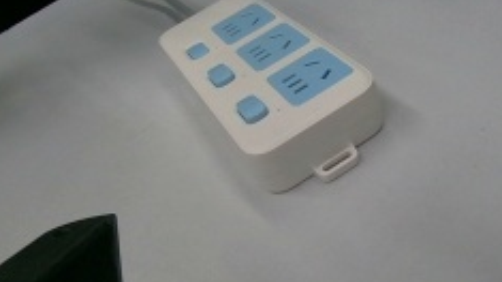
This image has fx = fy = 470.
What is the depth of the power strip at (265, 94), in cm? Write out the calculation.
Real size ≈ 6.9 cm
Edges: (221, 125), (334, 48)
Size in the image = sqrt((334 - 221)^2 + (125 - 48)^2) = 137 px
Distance from the camera = focal length * real size / size in the image = 470 * 6.9 / 137 = 23.7 cm
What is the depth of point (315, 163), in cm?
21.6
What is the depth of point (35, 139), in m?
0.33
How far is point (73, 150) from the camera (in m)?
0.31
